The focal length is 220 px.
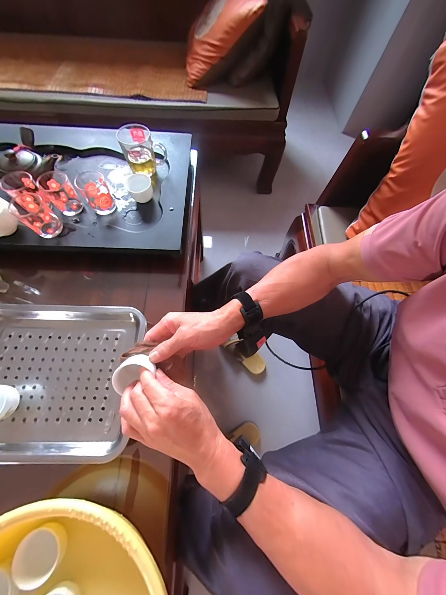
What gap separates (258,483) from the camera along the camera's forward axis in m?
0.260

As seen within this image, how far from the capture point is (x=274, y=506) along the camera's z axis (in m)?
0.250

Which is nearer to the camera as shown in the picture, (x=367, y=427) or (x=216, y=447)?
(x=216, y=447)

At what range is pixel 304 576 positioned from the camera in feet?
0.748

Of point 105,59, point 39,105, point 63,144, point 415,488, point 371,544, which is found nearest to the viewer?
point 371,544

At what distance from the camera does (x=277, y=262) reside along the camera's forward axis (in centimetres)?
44.3

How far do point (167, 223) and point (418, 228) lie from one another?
0.418 metres

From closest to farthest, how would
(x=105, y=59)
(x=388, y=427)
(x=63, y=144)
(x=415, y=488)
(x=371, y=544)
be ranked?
(x=371, y=544)
(x=415, y=488)
(x=388, y=427)
(x=63, y=144)
(x=105, y=59)

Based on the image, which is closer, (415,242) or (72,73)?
(415,242)

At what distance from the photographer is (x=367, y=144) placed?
0.545 meters

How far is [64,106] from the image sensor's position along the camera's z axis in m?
0.881

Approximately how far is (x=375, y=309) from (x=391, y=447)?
24.2cm

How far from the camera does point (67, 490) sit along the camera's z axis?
0.369 meters

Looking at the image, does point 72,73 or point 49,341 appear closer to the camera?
point 49,341

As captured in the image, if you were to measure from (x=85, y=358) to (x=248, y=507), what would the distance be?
1.084 feet

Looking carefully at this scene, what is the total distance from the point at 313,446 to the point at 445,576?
22.7cm

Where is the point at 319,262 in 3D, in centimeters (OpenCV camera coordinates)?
(16.5, -6.0, 36.9)

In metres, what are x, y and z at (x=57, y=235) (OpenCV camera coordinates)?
(-0.334, -0.125, 0.435)

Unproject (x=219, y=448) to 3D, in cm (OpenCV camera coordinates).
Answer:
(-0.5, 18.7, 26.8)

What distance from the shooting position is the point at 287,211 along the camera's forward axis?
4.333 ft

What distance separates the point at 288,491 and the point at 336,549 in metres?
0.062

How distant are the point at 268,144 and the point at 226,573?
1.311 metres

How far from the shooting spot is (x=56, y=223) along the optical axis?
0.446 meters
